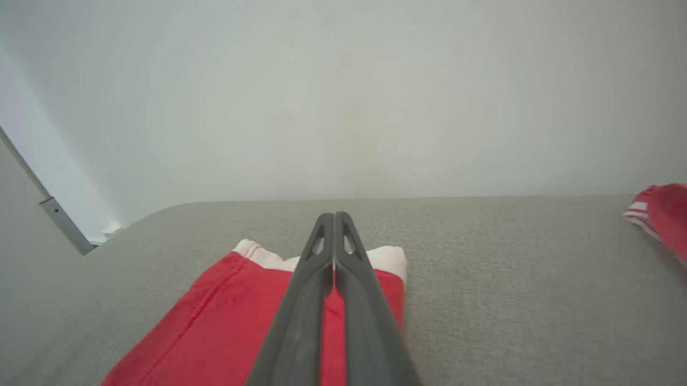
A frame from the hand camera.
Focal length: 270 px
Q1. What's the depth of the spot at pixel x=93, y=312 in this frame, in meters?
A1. Roughly 0.288 m.

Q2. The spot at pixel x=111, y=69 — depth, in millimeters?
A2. About 631 mm from the camera.

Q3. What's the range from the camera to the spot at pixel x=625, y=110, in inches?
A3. 14.1 in.

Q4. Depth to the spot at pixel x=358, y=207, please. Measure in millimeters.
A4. It's about 384 mm away.

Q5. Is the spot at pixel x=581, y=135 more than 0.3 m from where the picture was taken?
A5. Yes.

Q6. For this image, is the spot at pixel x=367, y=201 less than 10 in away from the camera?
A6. No.

